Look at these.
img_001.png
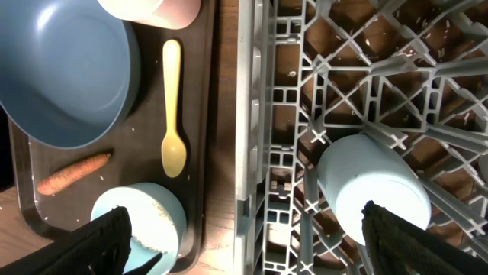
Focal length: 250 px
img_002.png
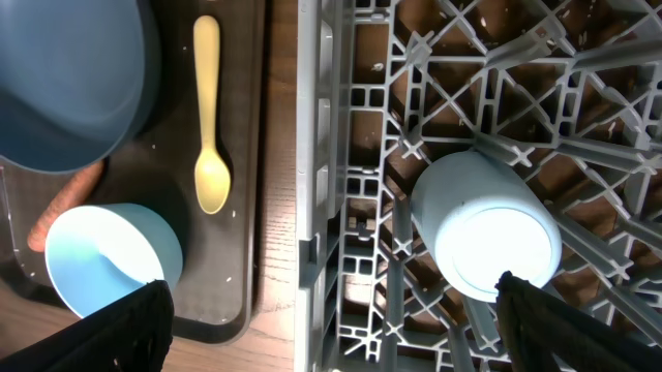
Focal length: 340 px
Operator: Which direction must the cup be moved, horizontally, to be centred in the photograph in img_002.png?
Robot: right
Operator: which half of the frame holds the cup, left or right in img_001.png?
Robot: right
